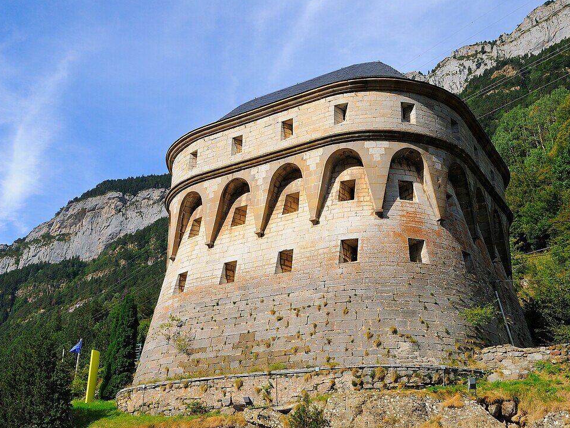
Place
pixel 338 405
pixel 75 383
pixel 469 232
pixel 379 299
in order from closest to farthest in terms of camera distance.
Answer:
pixel 338 405
pixel 379 299
pixel 469 232
pixel 75 383

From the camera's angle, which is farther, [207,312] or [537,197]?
[537,197]

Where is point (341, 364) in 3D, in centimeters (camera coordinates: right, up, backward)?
(191, -507, -1926)

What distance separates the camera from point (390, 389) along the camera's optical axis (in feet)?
59.7

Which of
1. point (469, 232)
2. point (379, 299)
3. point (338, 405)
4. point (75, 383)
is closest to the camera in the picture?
point (338, 405)

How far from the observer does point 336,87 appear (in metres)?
25.3

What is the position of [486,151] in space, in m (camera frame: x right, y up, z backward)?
(10.79, 3.35, -30.36)

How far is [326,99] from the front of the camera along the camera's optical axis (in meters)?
25.5

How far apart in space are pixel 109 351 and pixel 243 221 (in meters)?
15.0

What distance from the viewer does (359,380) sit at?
18.6m

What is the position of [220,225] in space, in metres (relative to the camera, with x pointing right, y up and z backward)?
(-3.02, -0.52, -26.69)

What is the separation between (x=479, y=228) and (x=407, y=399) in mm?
12941

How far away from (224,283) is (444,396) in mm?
10818

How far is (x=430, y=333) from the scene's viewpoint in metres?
19.8

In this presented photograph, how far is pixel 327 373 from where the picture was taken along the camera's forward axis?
62.6ft

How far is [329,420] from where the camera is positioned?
1702 cm

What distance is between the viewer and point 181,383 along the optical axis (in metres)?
21.7

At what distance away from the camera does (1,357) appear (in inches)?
2769

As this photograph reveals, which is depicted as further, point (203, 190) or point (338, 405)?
point (203, 190)

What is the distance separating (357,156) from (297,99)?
418 cm

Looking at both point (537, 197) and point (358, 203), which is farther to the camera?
point (537, 197)

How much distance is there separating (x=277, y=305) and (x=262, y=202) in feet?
17.0

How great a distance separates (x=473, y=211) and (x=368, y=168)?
19.1 feet
